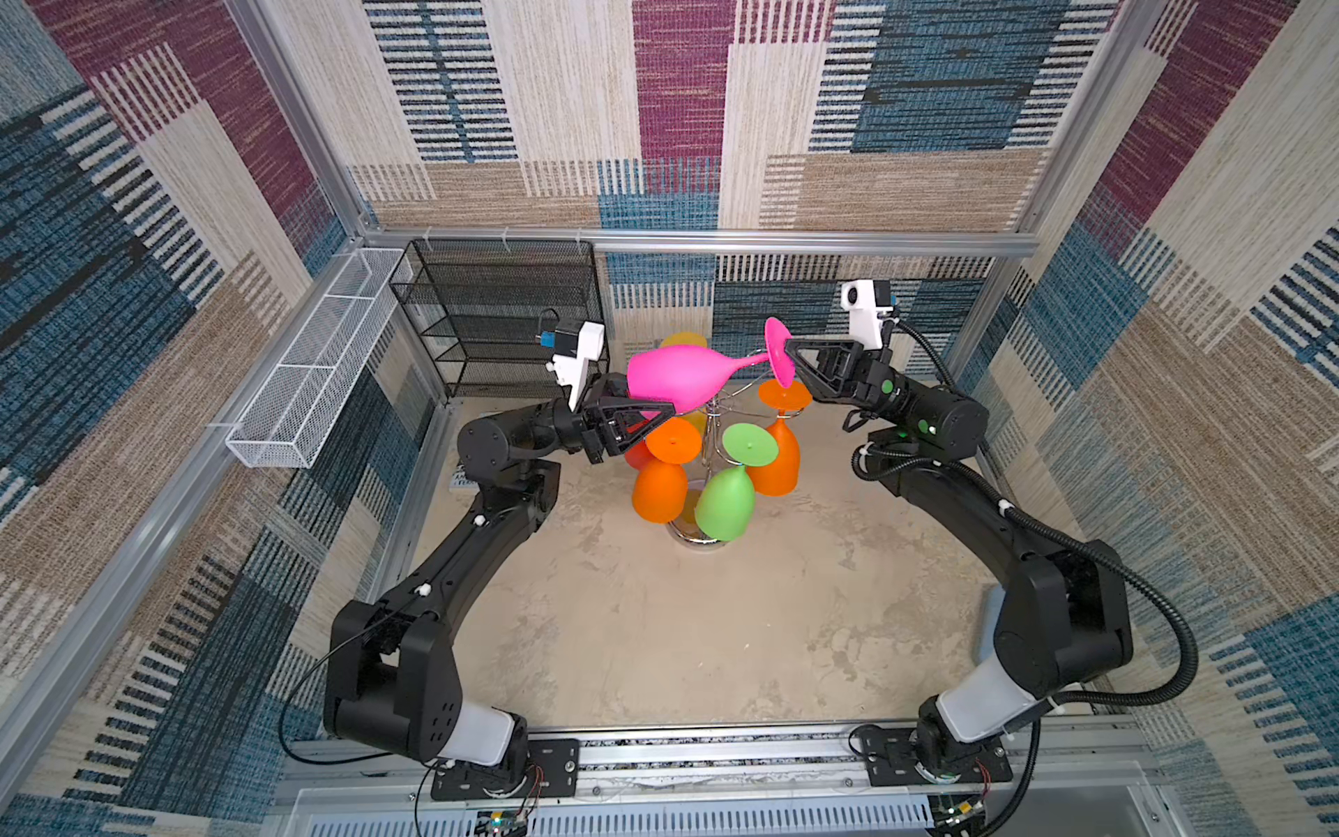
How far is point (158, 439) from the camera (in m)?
0.58
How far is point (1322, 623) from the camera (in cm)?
54.9
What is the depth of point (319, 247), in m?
0.86
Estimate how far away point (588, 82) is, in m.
0.78
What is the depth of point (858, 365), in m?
0.58
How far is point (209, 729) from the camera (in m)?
0.64
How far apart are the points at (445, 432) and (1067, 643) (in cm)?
112.8
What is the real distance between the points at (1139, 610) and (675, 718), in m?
0.70
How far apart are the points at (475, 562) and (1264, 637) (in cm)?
87.5
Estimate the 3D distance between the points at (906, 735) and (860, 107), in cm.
94.6
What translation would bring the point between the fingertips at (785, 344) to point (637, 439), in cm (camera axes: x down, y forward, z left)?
10.4, -0.8, 16.2
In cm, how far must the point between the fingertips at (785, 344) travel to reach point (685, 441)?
19.3
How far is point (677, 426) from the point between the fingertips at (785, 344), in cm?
19.9
